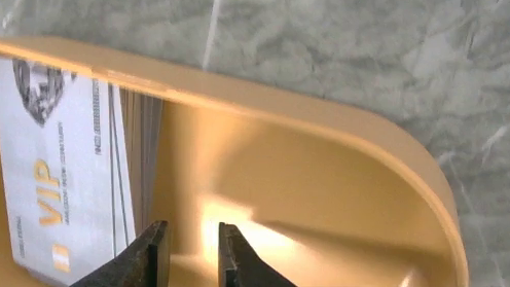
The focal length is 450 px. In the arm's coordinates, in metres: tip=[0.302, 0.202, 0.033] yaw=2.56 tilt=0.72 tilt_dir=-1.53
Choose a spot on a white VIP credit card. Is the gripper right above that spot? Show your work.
White VIP credit card: pixel (56, 107)
Spot straight below the gripper: (221, 212)
Gap right in the picture ≈ -0.048 m
Gap up in the picture ≈ 0.040 m
Picture right, in the arm's axes = (cos(yaw), sin(yaw)) = (cos(2.56), sin(2.56)) = (-0.836, 0.549)
Picture up, in the arm's axes = (-sin(yaw), cos(yaw)) = (-0.549, -0.836)
Move = gap right × picture right + gap up × picture up = -0.048 × (-0.836, 0.549) + 0.040 × (-0.549, -0.836) = (0.018, -0.060) m
Goal = tip + move = (0.302, 0.202) + (0.018, -0.060) = (0.320, 0.142) m
Length of the move = √(0.018² + (-0.060)²) = 0.063 m
Lined up (within 0.02 m)? 0.063 ≥ 0.02, so no
